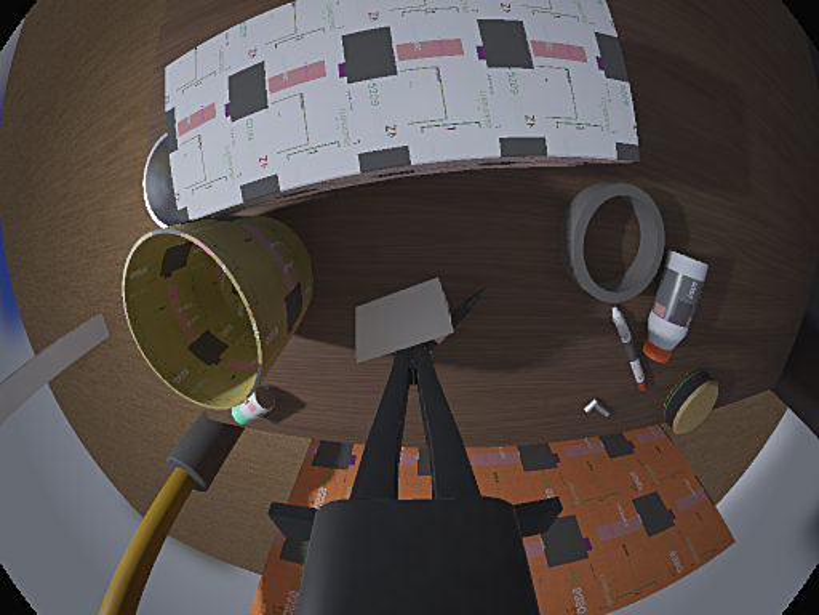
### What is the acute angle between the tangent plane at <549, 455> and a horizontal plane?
Around 90°.

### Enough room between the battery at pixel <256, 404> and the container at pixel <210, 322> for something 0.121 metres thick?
Nope.

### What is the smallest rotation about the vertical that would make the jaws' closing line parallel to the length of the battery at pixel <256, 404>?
Around 35°.

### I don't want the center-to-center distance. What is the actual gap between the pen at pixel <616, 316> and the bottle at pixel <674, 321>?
Around 0.008 metres.

